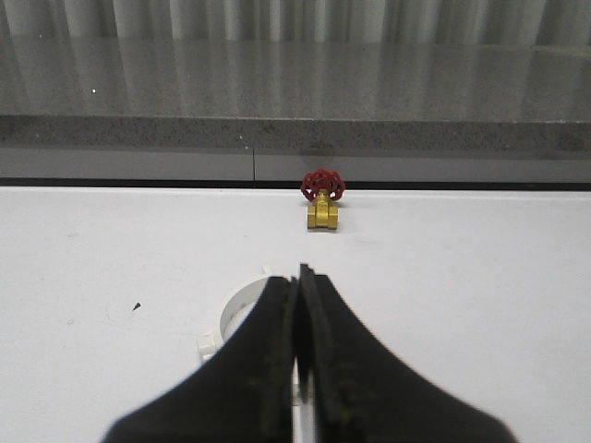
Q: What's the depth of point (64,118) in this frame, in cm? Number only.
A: 54.9
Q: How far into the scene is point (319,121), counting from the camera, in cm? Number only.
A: 54.3
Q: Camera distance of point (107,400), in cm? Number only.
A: 30.9
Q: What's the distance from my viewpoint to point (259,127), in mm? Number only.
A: 551
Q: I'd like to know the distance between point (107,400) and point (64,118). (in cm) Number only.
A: 36.8
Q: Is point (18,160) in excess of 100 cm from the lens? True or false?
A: false
